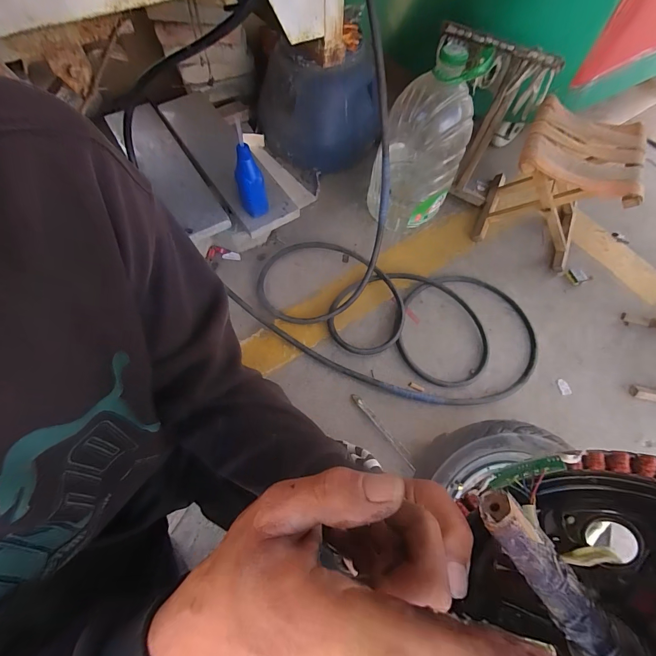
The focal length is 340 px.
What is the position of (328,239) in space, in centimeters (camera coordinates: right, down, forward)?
(0.1, -25.7, 100.4)

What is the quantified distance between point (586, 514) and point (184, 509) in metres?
0.523

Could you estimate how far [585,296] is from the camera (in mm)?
972

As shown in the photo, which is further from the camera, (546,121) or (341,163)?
(341,163)

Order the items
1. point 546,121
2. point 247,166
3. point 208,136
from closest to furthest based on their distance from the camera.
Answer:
1. point 247,166
2. point 546,121
3. point 208,136

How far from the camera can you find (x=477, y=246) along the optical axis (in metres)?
1.037

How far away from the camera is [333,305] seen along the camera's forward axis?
35.24 inches

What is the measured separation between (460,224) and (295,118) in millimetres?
590

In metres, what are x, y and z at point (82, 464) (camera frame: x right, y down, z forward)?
(-0.218, 0.121, 0.306)

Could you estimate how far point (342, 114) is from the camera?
1.002 metres

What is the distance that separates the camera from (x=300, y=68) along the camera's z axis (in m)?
0.934

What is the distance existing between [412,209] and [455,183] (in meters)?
0.248

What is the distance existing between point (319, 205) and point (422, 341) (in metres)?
0.520

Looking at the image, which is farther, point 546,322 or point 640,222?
point 640,222

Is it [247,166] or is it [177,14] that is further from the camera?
[177,14]

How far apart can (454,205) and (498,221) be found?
141 mm

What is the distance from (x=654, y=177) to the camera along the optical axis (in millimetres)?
1194

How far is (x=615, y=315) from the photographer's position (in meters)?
0.960

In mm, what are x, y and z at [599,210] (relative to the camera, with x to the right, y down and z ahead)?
(877, -379, 1111)

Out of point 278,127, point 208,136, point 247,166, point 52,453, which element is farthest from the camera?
point 208,136

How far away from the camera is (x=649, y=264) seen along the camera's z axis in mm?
1051

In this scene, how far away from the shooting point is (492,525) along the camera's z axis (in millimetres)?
111

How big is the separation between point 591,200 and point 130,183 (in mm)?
1352
